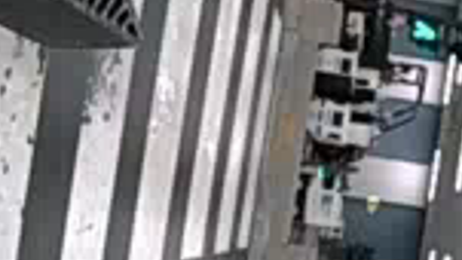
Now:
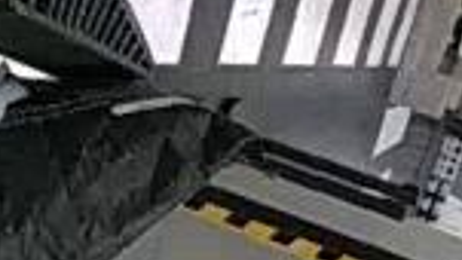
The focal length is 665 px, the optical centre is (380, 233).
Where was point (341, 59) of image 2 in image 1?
[188, 252]
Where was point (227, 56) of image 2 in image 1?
out of view
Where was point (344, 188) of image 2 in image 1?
out of view
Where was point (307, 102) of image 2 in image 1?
out of view
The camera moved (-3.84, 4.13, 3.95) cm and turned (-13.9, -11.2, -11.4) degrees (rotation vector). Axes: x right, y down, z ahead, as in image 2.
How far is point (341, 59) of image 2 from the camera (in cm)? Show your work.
In image 1: (188, 252)
Lens distortion: small
Without the rotation = (188, 252) rotated by (13.9, 11.2, 11.4) degrees = (335, 66)
Parallax in y = 66 - 59 = 7 px, too small to triangulate
Depth by eye ≈ 423.8 cm
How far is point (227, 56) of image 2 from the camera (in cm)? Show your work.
In image 1: out of view, so can't triangulate
Depth by eye ≈ 258.2 cm
